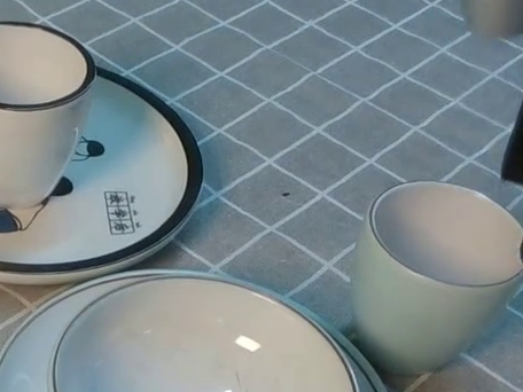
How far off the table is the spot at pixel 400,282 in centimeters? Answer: 6.8 centimetres
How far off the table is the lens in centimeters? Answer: 36.9 centimetres
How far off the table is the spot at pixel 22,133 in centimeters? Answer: 6.9 centimetres
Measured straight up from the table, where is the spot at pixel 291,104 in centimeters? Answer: 0.0 centimetres
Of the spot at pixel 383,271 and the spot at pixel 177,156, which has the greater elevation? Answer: the spot at pixel 383,271
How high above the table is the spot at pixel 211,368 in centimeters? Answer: 1.6 centimetres
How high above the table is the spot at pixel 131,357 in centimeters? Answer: 2.3 centimetres
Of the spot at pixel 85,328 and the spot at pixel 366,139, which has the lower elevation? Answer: the spot at pixel 366,139
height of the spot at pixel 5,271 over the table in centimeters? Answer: 1.8 centimetres
